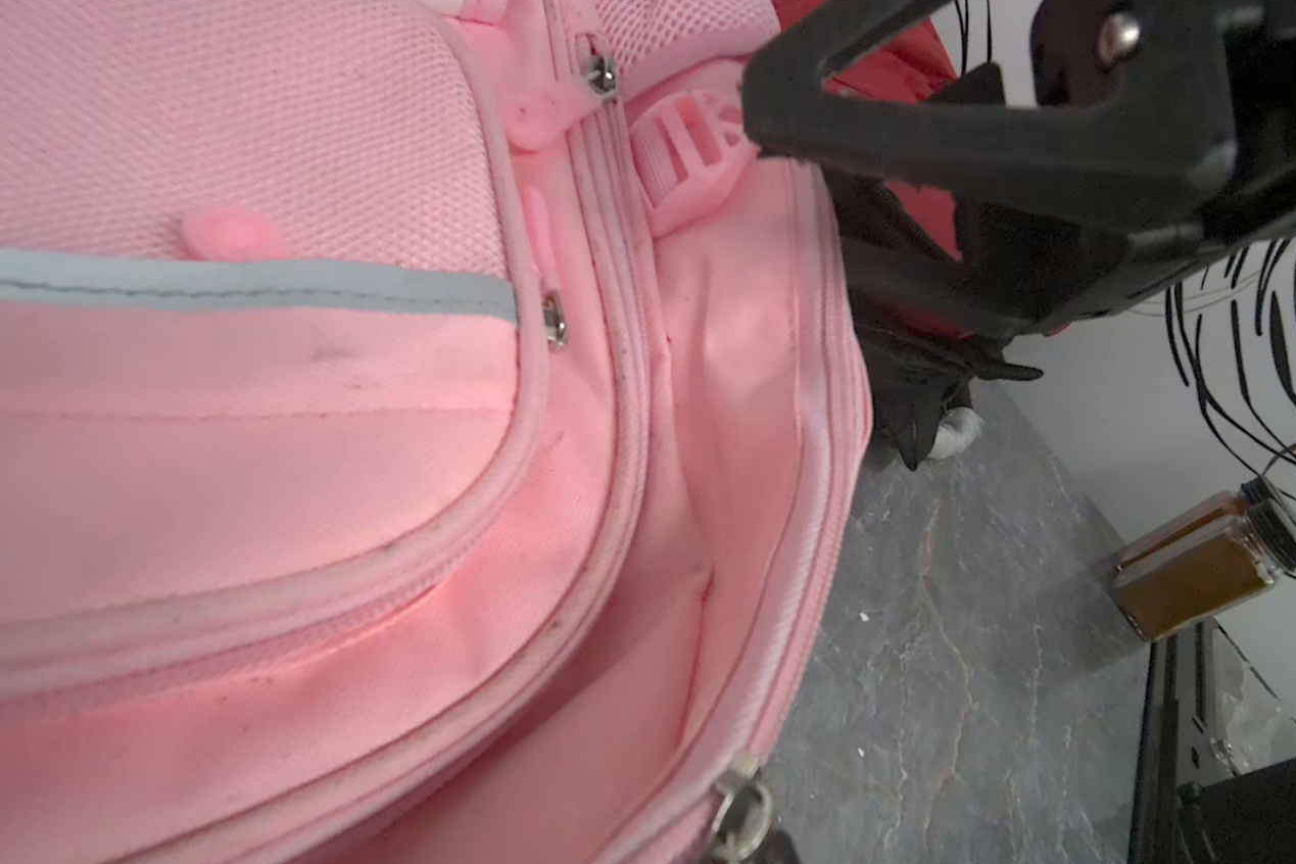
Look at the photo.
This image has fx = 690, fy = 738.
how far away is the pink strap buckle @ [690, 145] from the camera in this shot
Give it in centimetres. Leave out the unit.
17.1

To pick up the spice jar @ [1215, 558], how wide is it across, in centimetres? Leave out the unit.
6.4

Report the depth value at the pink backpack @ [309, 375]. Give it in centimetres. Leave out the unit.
10.8

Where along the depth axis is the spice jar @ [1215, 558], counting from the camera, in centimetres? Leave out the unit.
42.6

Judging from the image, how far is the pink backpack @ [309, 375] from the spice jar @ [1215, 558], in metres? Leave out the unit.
0.491

